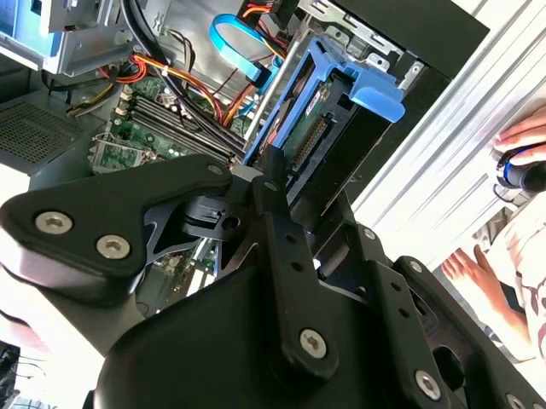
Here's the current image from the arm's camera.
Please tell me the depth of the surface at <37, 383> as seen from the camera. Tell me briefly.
81.8 inches.

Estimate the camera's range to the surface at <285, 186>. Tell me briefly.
About 4.8 inches from the camera.

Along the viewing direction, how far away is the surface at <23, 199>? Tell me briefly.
Approximately 2.6 inches.

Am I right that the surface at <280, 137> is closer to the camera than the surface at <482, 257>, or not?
yes

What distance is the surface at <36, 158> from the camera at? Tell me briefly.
It's 12.7 inches away.

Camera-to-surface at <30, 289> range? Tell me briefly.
Roughly 2.5 inches.

